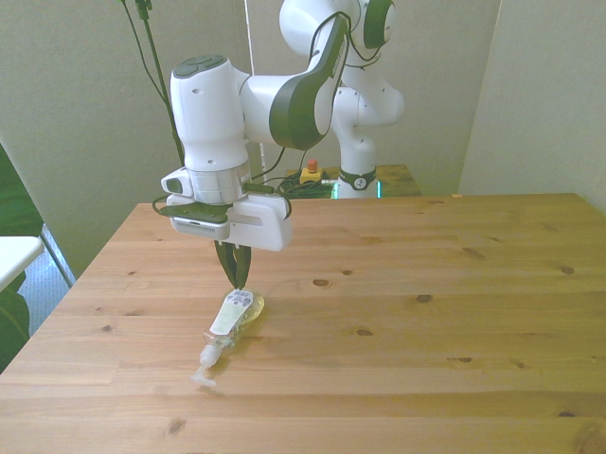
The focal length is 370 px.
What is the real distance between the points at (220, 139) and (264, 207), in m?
0.105
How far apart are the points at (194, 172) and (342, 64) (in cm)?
28.7
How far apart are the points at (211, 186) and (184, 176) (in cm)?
4.7
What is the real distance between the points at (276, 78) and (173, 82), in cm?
13.5
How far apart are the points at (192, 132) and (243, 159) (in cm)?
7.6
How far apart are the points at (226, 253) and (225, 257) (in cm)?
1.1
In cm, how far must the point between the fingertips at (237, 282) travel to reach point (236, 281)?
1.8
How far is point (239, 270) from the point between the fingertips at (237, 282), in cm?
3.6
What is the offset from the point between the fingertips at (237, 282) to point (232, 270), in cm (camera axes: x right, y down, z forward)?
-0.3, -2.4, -2.7
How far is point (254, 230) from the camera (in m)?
0.530
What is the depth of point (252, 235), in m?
0.536
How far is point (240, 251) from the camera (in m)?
0.579
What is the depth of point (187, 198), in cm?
53.8
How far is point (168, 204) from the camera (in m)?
0.569
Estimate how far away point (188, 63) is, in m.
0.445
